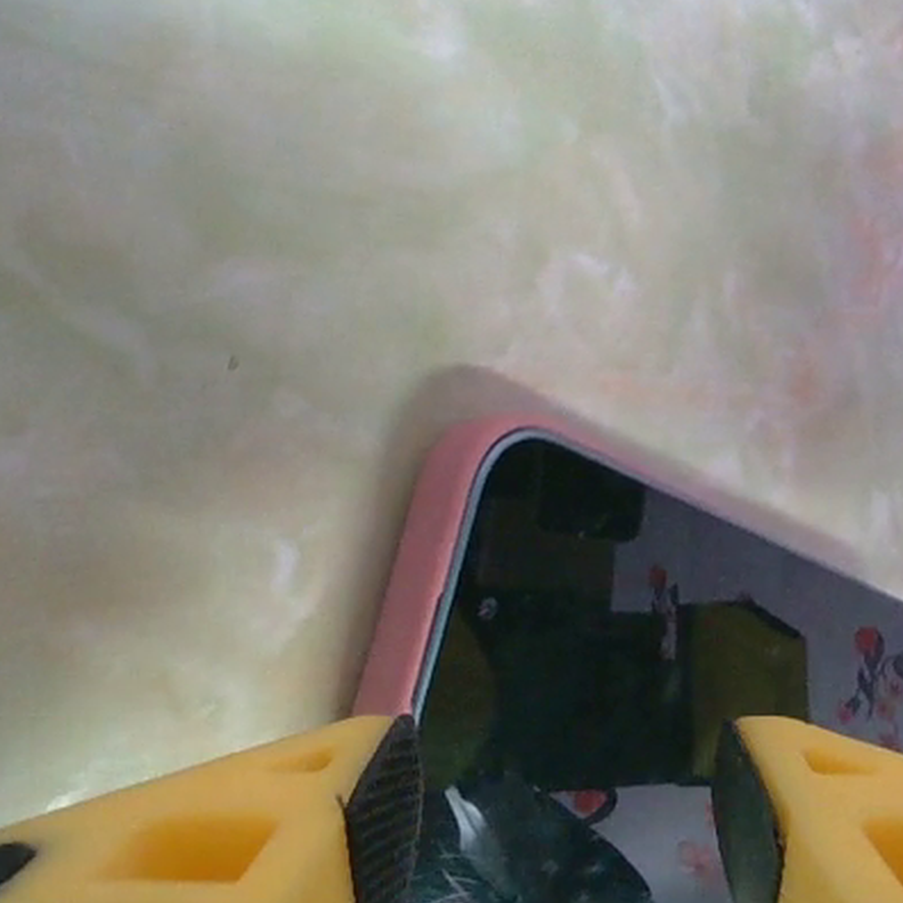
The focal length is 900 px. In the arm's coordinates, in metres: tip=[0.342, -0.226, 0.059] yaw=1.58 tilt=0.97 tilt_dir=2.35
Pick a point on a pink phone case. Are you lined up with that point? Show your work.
Pink phone case: pixel (427, 584)
Going straight down, the gripper lands at: (364, 659)
Error right in the image ≈ 0.006 m
Error up in the image ≈ 0.010 m
Image right, in the arm's axes = (cos(yaw), sin(yaw)) = (cos(1.58), sin(1.58)) = (-0.009, 1.000)
Image up, in the arm's axes = (-sin(yaw), cos(yaw)) = (-1.000, -0.009)
Move = error right × image right + error up × image up = 0.006 × (-0.009, 1.000) + 0.010 × (-1.000, -0.009) = (-0.010, 0.006) m
New position = tip + move = (0.342, -0.226) + (-0.010, 0.006) = (0.332, -0.220) m
Distance to move = √((-0.010)² + 0.006²) = 0.012 m
Lined up (within 0.02 m)? 0.012 < 0.02, so yes
